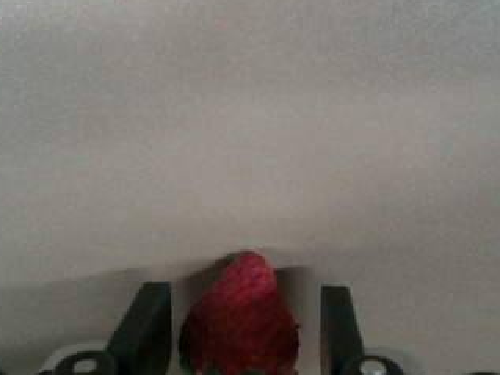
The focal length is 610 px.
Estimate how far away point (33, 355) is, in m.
0.163
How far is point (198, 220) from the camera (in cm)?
16.1
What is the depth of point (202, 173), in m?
0.159
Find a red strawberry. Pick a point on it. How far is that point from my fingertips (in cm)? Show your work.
Where the fingertips would meet: at (244, 341), depth ~ 16.4 cm
Red strawberry: at (240, 331), depth ~ 14.4 cm
Ahead = object depth - fingertip depth = 14.4 - 16.4 = -2.0 cm
Right of the fingertips ~ 0.0 cm
Down from the fingertips ~ -1.0 cm
Total distance = sqrt(ahead**2 + right**2 + down**2) = sqrt((-2.0)**2 + 0.0**2 + (-1.0)**2) = 2.2 cm
